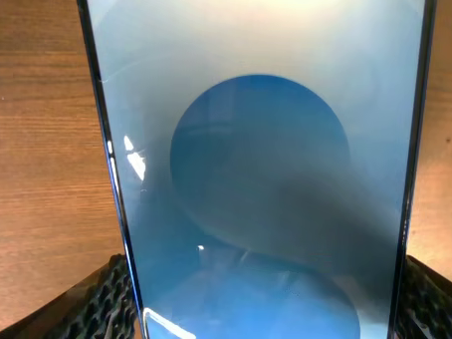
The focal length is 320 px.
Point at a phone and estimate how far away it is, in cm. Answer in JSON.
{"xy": [260, 74], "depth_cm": 7.1}
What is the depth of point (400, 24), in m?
0.07
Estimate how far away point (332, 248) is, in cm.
8.4
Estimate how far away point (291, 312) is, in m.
0.09
